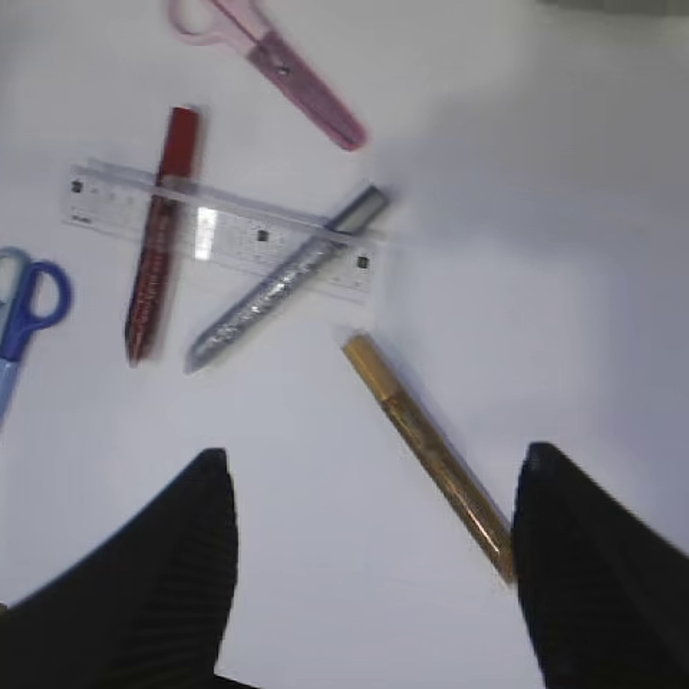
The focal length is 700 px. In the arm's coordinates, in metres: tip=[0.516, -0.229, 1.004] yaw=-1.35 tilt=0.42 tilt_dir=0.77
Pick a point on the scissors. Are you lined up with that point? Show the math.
Scissors: pixel (12, 319)
Going straight down, the gripper lands at: (463, 338)
Gap right in the picture ≈ -0.234 m
Gap up in the picture ≈ 0.005 m
Picture right, in the arm's axes = (cos(yaw), sin(yaw)) = (cos(-1.35), sin(-1.35)) = (0.219, -0.976)
Picture up, in the arm's axes = (-sin(yaw), cos(yaw)) = (0.976, 0.219)
Move = gap right · picture right + gap up · picture up = -0.234 · (0.219, -0.976) + 0.005 · (0.976, 0.219) = (-0.046, 0.229) m
New position = tip + move = (0.516, -0.229) + (-0.046, 0.229) = (0.470, 0.000) m
Length of the move = √((-0.046)² + 0.229²) = 0.234 m
Lined up (within 0.02 m)? 0.234 ≥ 0.02, so no
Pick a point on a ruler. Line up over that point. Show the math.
Ruler: pixel (236, 233)
Going straight down, the gripper lands at: (463, 338)
Gap right in the picture ≈ -0.108 m
Gap up in the picture ≈ 0.050 m
Picture right, in the arm's axes = (cos(yaw), sin(yaw)) = (cos(-1.35), sin(-1.35)) = (0.219, -0.976)
Picture up, in the arm's axes = (-sin(yaw), cos(yaw)) = (0.976, 0.219)
Move = gap right · picture right + gap up · picture up = -0.108 · (0.219, -0.976) + 0.050 · (0.976, 0.219) = (0.025, 0.116) m
New position = tip + move = (0.516, -0.229) + (0.025, 0.116) = (0.541, -0.113) m
Length of the move = √(0.025² + 0.116²) = 0.119 m
Lined up before moving (within 0.02 m)? 0.119 ≥ 0.02, so no
